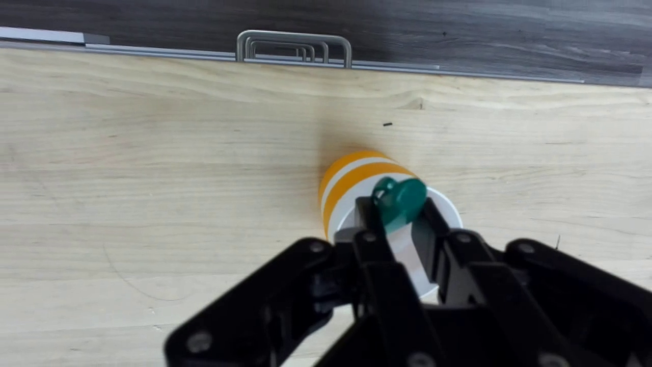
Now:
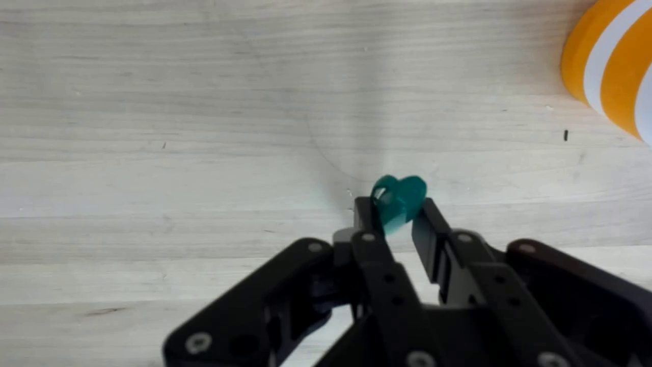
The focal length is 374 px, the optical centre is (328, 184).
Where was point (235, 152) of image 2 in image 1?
[36, 277]
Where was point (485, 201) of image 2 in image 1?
hidden
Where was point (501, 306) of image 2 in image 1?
on the gripper
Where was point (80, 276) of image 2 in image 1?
out of view
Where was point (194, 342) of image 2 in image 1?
on the gripper
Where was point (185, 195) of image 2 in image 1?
out of view
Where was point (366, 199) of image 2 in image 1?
on the gripper
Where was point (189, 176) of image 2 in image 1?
out of view
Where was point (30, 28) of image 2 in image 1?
out of view
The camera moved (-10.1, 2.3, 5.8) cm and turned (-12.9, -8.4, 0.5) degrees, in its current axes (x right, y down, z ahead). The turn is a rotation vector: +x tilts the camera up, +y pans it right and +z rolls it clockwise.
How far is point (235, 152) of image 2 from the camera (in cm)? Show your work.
In image 1: (36, 277)
Lens distortion: small
With the camera's turn undone = (36, 277) rotated by (12.9, 8.4, -0.5) degrees = (123, 188)
Parallax in x = 123 - 235 = -112 px
Pixels from centre = 123 - 328 = -205 px
Depth = (focal length × move right - pixels from centre × move ahead) / parallax = (374 × (-10.1) - (-205) × 5.8) / (-112) = (-3777.4 - (-1189)) / (-112) = -2588.4 / (-112) = 23.1 cm
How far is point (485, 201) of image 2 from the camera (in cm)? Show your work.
In image 1: hidden, so can't triangulate
Depth by eye ≈ 25.8 cm
